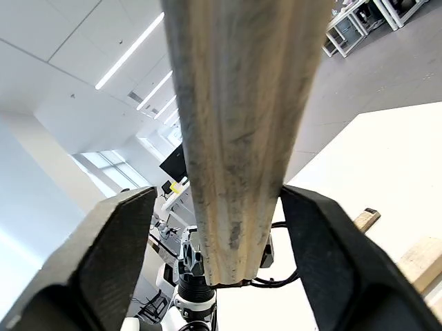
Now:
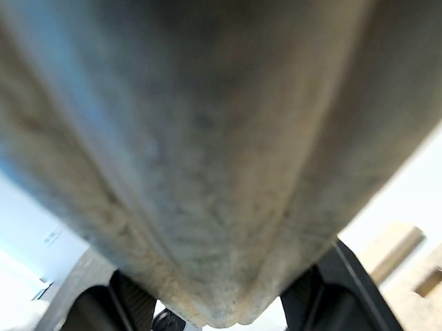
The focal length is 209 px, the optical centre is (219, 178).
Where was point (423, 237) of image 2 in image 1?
out of view
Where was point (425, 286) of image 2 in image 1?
out of view
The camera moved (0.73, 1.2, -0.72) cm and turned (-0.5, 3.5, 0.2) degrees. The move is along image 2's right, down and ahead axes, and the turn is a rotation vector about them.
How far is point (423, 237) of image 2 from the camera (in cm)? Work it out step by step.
In image 1: out of view, so can't triangulate
Estimated depth ≈ 27.5 cm
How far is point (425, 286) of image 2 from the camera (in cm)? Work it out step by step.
In image 1: out of view, so can't triangulate
Estimated depth ≈ 22.0 cm
